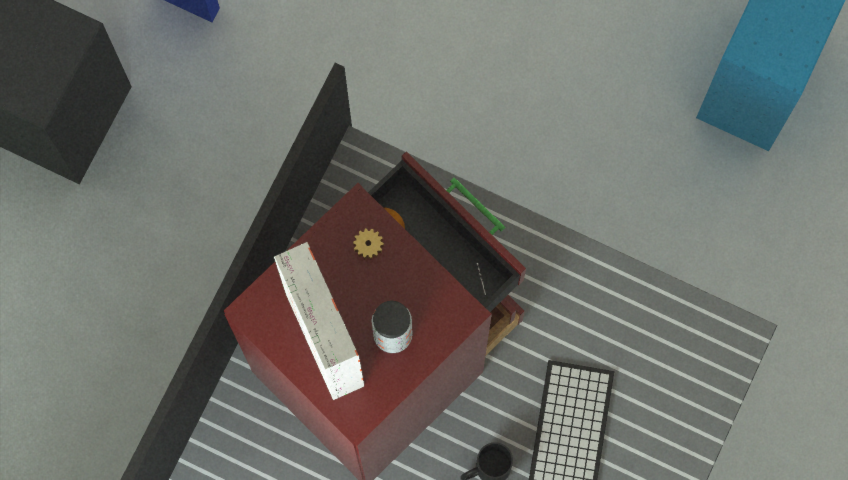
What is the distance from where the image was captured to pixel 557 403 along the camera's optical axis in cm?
420.5

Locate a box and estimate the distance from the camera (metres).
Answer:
(320,320), 3.342 metres

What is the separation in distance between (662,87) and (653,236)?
36.1 cm

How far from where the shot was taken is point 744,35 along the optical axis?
466.5 centimetres

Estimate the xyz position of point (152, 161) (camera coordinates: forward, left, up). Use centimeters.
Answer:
(508.8, 63.5, 18.4)

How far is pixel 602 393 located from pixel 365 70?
1257mm

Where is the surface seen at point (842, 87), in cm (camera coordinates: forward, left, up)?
(512.4, -98.6, 35.9)

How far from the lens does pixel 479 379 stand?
4233mm

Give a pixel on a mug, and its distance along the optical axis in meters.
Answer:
[491, 463], 4.192 meters

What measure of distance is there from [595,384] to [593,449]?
126mm

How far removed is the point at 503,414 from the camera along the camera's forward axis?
4.218 metres

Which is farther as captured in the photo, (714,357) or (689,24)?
(689,24)

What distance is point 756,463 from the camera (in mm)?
4927

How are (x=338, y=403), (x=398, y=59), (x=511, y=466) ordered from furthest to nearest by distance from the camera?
(x=398, y=59), (x=511, y=466), (x=338, y=403)

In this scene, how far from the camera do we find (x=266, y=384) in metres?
4.181

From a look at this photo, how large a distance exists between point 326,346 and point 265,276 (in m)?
0.368

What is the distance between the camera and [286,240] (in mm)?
4249

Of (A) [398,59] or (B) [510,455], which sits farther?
(A) [398,59]

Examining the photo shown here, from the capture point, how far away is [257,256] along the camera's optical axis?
401.9cm
